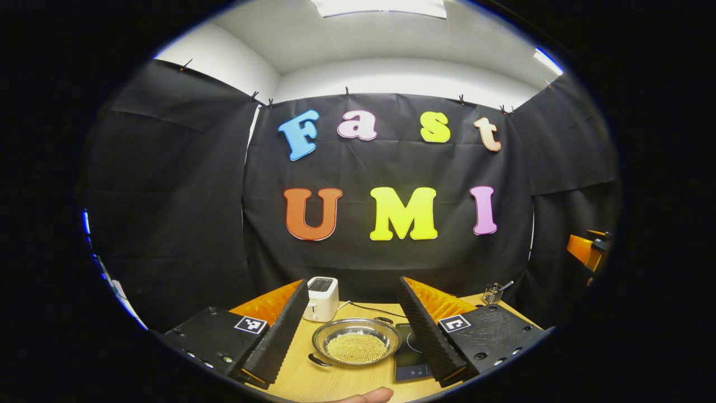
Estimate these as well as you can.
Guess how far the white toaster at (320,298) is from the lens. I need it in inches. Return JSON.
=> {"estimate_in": 20.6}
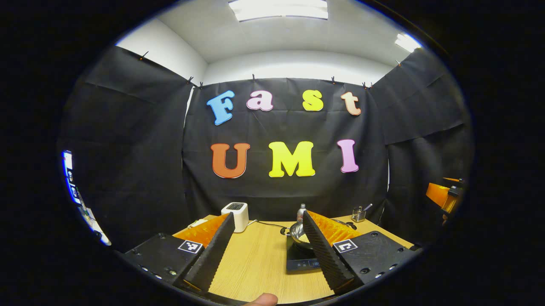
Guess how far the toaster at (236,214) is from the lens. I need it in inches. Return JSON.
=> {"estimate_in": 24.1}
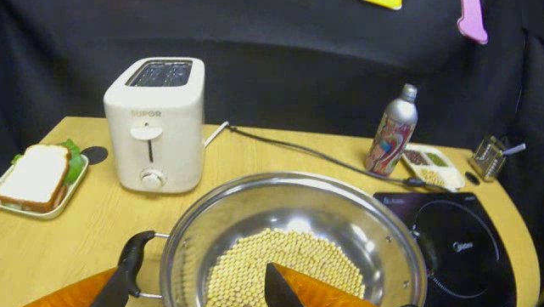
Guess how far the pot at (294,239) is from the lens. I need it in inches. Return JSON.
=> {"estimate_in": 12.5}
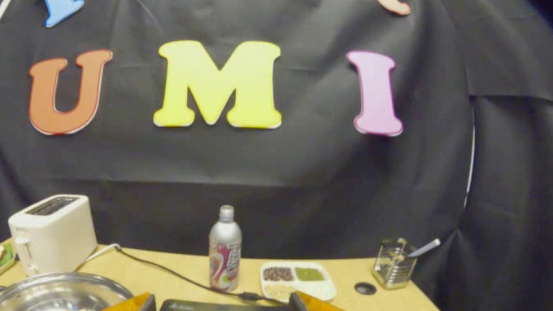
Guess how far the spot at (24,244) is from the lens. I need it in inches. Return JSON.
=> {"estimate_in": 11.9}
